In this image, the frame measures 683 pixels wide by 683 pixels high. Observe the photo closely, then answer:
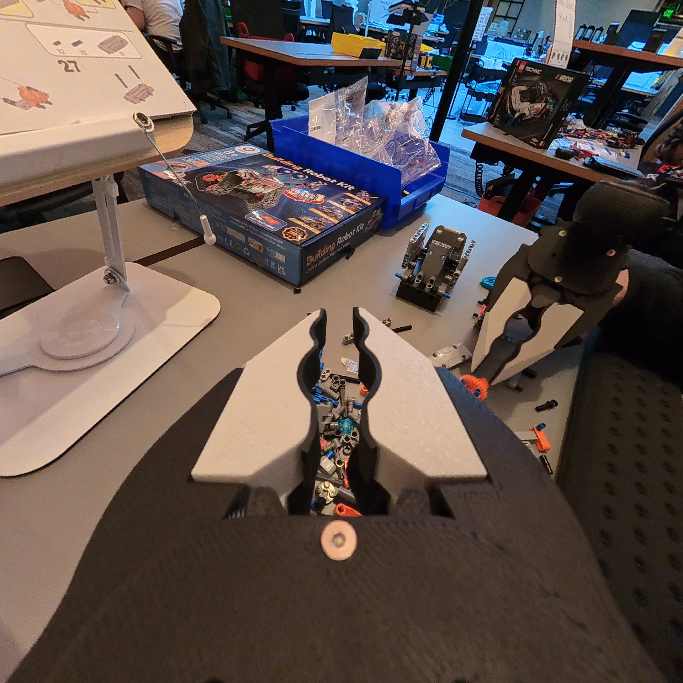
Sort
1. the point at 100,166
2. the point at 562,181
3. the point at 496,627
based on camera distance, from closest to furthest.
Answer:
the point at 496,627 < the point at 100,166 < the point at 562,181

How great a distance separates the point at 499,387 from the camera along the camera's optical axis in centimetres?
31.5

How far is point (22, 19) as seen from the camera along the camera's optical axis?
6.99 inches

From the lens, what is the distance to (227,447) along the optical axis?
6.9 cm

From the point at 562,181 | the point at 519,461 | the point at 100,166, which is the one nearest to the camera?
the point at 519,461

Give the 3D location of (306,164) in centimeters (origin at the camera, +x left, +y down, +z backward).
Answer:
(6.4, -32.6, -52.8)

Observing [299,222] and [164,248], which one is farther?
[164,248]

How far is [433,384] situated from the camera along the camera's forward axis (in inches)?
3.46

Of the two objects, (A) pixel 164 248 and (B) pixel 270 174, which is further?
(B) pixel 270 174

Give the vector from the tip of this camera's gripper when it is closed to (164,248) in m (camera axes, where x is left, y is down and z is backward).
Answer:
(0.248, -0.115, -0.251)

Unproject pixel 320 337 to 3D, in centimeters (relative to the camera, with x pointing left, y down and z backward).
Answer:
(0.9, -0.2, -12.0)

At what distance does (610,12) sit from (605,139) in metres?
5.48

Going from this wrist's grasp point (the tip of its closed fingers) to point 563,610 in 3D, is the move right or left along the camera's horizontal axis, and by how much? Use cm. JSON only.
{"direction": "right", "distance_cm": 3.2}

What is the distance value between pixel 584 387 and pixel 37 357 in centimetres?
54.4

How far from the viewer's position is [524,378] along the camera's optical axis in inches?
12.93

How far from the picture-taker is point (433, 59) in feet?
9.87

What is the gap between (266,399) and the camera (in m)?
0.08

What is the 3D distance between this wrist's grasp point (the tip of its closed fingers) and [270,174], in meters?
0.42

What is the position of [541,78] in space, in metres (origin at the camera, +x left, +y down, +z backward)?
(-0.898, -1.178, -1.285)

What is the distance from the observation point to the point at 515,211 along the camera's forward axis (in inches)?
59.65

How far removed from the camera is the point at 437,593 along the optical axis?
4.3 cm

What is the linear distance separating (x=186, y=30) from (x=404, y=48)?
1954 mm

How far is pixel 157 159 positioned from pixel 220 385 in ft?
0.82

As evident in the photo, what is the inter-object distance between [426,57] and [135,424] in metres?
3.99

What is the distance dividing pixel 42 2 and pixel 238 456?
1.069ft

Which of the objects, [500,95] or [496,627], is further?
[500,95]

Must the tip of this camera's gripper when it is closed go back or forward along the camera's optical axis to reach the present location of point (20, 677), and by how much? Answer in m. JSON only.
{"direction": "back", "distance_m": 0.113}
